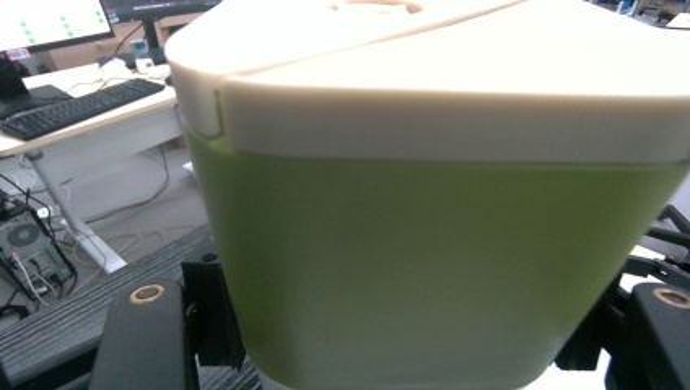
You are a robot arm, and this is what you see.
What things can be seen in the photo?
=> Green container with white lid, gripper fingers, keyboard, monitors, desk, computer tower, cables
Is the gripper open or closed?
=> The gripper is open, with its fingers wide apart on either side of the container.
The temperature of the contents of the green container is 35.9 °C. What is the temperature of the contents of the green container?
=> 35.9 °C
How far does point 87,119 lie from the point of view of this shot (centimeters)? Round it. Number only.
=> 99
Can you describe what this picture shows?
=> A green container with a white lid fills most of the view between the gripper's black fingers, with a desk, a keyboard and monitors in the background.
